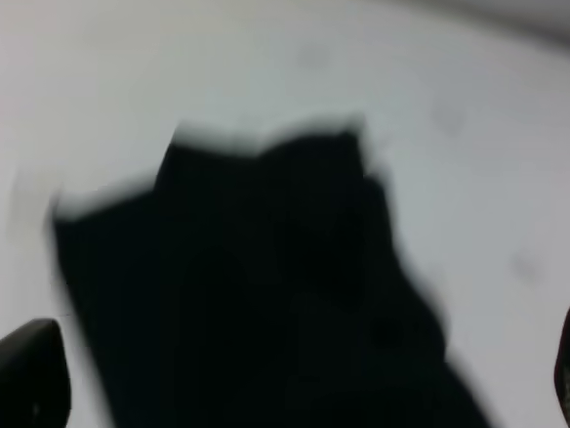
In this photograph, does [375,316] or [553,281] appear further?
[553,281]

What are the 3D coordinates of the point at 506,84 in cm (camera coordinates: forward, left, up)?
(60.0, -22.2, 13.0)

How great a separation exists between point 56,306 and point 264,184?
0.429 ft

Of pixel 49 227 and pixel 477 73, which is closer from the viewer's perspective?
pixel 49 227

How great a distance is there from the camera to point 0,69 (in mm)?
305

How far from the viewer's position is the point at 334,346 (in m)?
0.291

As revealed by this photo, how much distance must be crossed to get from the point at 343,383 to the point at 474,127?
31.6 cm

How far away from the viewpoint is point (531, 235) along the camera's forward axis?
1.505 feet

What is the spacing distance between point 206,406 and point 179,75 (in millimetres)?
209

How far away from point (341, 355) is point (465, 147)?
26.5 centimetres

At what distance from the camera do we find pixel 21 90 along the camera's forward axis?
305 mm

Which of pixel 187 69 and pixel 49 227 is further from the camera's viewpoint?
pixel 187 69

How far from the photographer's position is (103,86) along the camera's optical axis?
1.095ft

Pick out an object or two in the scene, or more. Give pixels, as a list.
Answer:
- shirt [265,283]

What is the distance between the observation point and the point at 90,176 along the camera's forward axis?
0.975 ft

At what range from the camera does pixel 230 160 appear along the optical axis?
33.6 centimetres

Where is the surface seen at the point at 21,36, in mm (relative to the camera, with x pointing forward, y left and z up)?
(324, 143, 96)

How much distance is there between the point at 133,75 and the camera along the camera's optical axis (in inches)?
13.75
